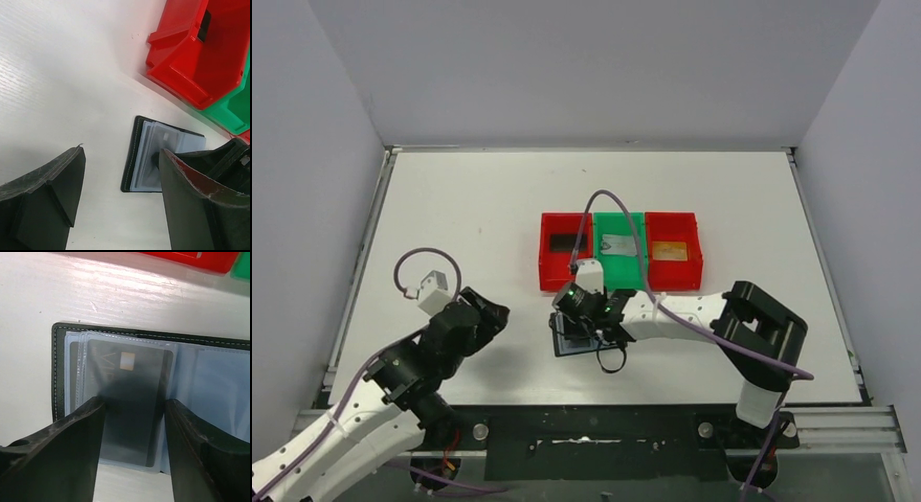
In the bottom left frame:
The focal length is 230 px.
From the fingertips, the nearer of the dark card at (130,369) and the card holder at (242,387) is the dark card.
